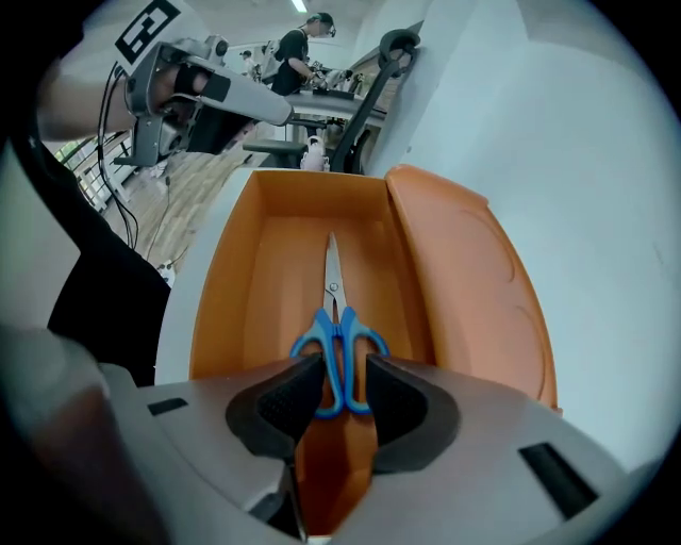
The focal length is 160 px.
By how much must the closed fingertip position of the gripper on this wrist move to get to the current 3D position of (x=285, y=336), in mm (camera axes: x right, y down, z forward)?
(-46, 9, 39)

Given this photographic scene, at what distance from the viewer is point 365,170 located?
1032mm

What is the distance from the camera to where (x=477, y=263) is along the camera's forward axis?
0.14 metres

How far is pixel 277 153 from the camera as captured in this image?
619mm

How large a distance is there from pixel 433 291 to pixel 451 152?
29.89 inches

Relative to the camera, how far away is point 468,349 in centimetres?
9.7

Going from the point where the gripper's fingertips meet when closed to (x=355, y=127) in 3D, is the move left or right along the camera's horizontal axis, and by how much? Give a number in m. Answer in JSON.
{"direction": "right", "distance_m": 0.078}

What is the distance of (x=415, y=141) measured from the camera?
50.0cm

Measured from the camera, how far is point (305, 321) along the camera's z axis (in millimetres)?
154

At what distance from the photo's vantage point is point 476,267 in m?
0.14

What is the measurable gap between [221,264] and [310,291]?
89mm

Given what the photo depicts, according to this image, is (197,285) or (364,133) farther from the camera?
(364,133)

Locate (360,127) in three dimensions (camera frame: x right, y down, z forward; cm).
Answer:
(9.0, -66.0, 57.6)

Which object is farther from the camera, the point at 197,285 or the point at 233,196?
the point at 233,196

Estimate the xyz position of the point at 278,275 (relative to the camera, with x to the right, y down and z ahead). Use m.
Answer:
(-0.070, 0.002, 0.175)

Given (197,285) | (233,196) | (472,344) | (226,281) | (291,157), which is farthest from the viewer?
(291,157)

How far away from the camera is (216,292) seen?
0.11 metres

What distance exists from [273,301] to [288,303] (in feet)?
0.05

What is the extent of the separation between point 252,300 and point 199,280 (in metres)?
0.09

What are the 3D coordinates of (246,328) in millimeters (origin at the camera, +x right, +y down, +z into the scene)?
(-96, 57, 146)

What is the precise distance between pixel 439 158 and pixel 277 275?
31.07 inches

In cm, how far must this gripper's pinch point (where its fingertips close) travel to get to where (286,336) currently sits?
6.0

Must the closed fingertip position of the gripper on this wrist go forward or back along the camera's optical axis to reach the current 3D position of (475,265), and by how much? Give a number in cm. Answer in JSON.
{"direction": "forward", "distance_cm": 3.0}

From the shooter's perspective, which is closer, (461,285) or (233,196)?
(461,285)

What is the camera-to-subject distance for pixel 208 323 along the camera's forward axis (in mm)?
93

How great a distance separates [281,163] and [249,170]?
0.57 meters

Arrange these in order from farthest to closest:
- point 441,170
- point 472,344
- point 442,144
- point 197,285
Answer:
point 441,170 > point 442,144 > point 197,285 > point 472,344
